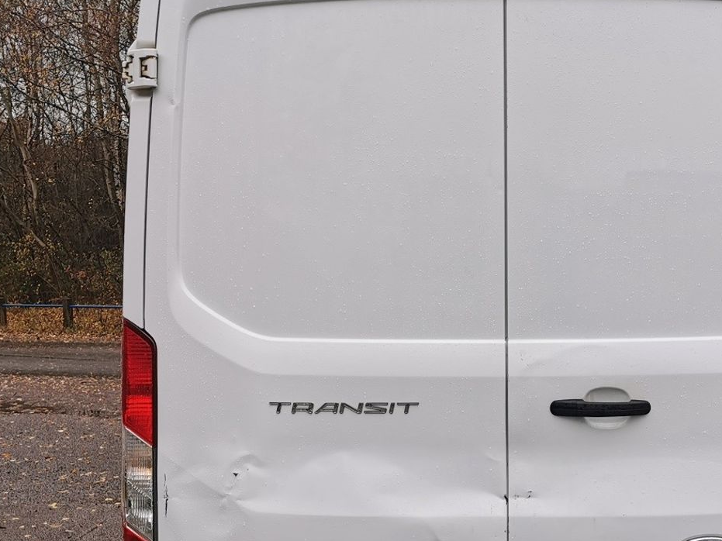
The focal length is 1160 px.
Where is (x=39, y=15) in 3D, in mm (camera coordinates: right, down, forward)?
(-6440, -5123, 24387)

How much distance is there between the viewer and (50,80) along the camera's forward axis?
1006 inches

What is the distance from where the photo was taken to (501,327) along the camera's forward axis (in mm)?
2847

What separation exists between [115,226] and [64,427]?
54.4ft

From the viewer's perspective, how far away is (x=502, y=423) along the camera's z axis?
2832 mm

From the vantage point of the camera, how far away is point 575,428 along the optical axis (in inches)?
111

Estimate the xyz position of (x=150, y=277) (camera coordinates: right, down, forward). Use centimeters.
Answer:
(-54, 2, 306)

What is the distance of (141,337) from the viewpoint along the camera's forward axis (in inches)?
121

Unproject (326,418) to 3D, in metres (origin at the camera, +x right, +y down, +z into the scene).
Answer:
(-0.08, 0.37, 2.90)

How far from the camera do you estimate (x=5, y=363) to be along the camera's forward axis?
18676 mm

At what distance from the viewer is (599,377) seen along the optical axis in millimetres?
2803

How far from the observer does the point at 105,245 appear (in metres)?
28.3

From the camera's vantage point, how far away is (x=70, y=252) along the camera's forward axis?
1115 inches

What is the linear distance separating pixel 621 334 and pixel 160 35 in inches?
55.3

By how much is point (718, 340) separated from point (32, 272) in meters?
26.8

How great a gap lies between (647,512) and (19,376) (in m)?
15.0
